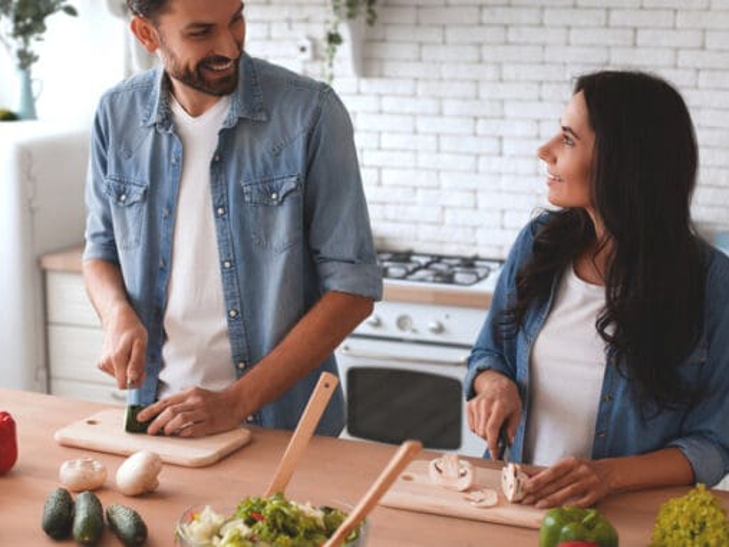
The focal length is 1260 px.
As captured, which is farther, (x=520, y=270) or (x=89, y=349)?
(x=89, y=349)

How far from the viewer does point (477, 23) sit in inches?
174

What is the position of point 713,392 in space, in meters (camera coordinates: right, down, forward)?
(0.61, 0.21, 2.23)

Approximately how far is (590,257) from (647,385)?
0.29m

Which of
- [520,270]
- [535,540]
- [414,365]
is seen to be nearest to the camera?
[535,540]

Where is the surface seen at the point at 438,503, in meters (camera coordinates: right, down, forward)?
(0.12, 0.37, 2.04)

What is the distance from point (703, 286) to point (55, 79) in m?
3.30

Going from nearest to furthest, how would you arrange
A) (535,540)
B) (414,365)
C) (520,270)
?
1. (535,540)
2. (520,270)
3. (414,365)

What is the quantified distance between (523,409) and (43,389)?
8.56 feet

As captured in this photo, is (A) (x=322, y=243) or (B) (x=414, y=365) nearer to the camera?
(A) (x=322, y=243)

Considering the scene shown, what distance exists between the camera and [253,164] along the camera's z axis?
2516mm

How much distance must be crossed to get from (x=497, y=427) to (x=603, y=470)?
23 centimetres

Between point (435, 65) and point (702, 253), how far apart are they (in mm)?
2345

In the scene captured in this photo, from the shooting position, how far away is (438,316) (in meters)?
4.00

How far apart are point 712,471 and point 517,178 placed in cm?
235

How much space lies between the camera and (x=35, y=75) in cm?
493

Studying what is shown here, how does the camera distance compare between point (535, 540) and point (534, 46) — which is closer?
point (535, 540)

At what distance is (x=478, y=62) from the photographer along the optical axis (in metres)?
4.44

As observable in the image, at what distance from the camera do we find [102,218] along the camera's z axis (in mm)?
2692

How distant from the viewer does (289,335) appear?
8.20ft

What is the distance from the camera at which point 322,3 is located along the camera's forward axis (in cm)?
457

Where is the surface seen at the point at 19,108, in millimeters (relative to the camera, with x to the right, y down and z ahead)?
(-1319, -631, 4785)

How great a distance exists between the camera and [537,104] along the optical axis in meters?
4.39
